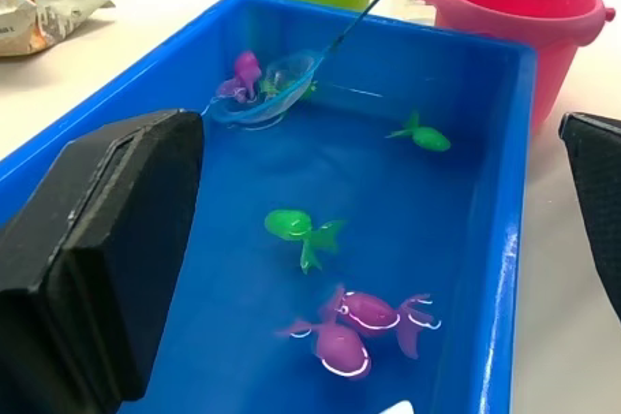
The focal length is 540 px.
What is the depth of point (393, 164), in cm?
31.1
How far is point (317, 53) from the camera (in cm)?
34.0
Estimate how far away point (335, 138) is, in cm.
32.9
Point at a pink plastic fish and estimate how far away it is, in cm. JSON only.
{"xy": [365, 313], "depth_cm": 21.4}
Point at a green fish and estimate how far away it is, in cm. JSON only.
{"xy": [290, 224], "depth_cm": 25.9}
